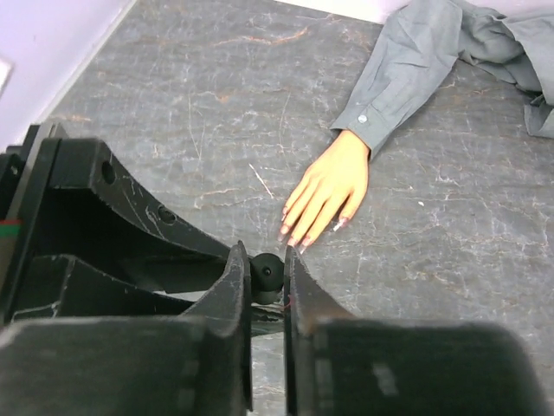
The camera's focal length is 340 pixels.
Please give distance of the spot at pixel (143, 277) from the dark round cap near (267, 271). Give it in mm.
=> Approximately 61 millimetres.
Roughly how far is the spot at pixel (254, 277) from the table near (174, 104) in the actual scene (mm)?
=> Approximately 495 millimetres.
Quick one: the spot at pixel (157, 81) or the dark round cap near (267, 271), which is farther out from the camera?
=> The spot at pixel (157, 81).
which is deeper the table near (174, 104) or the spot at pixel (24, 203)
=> The table near (174, 104).
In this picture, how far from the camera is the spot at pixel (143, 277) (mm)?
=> Approximately 157 millimetres.
